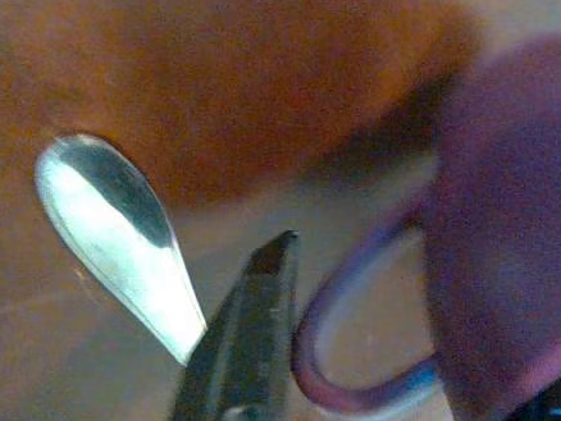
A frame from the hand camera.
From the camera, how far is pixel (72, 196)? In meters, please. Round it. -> 0.11 m
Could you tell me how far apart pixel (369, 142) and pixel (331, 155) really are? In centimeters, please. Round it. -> 1 cm
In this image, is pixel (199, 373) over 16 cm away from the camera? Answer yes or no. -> no
